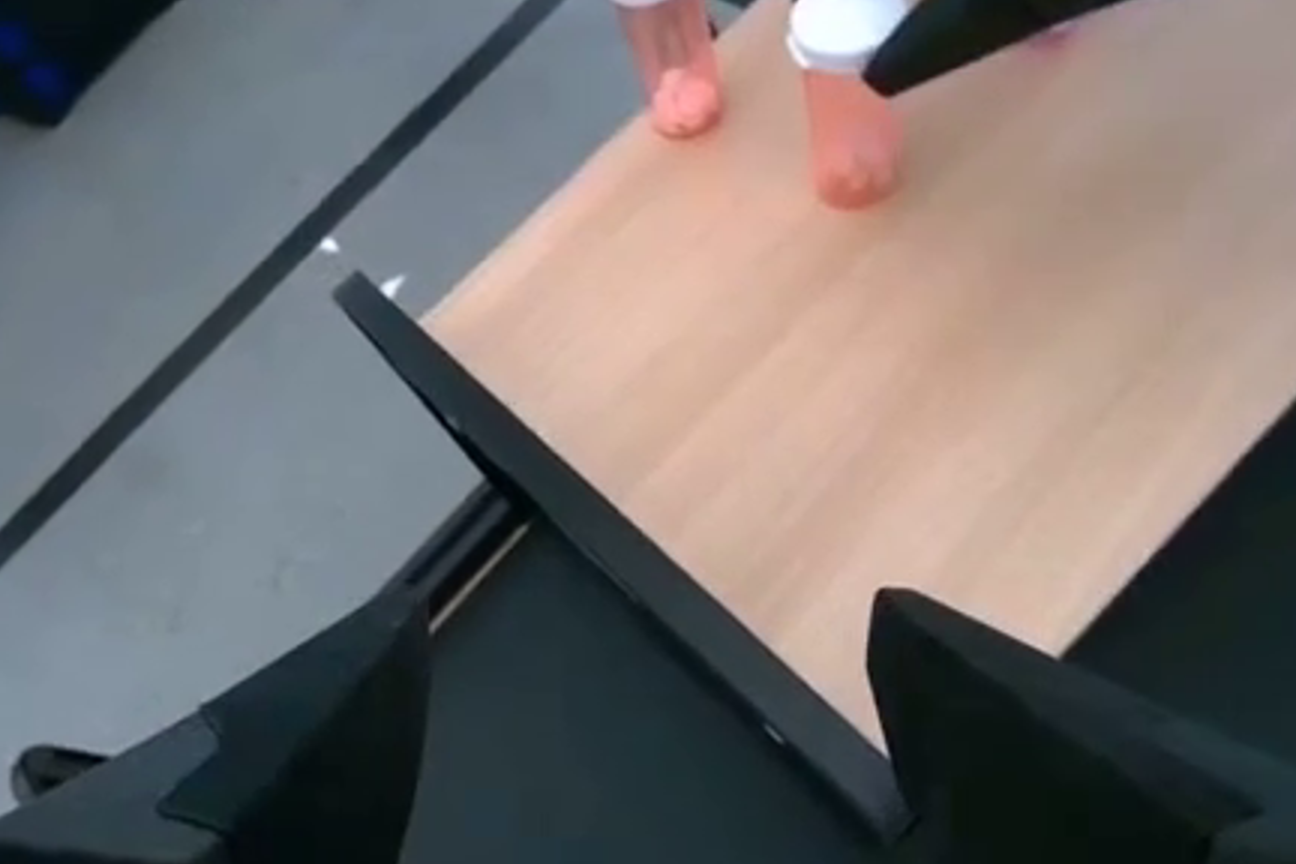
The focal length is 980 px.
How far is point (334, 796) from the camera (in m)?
0.076
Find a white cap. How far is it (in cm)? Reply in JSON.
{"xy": [850, 10], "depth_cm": 22.1}
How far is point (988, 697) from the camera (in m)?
0.084
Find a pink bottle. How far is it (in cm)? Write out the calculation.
Position in the image: (670, 61)
Opposite edges: (629, 35), (709, 22)
Size in pixels = √((709 - 629)² + (35 - 22)²) = 81 px
Actual size ≈ 2.3 cm
Depth = focal length · actual size / size in pixels = 980 · 2.3 / 81 = 27.8 cm
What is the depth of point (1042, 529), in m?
0.223
